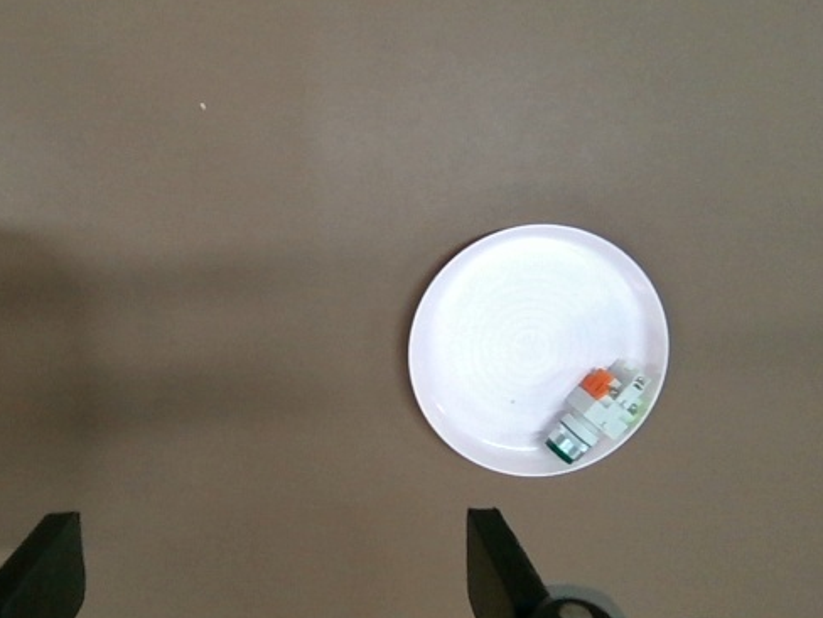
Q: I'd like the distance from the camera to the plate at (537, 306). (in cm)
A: Roughly 47.9 centimeters
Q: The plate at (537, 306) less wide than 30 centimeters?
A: Yes
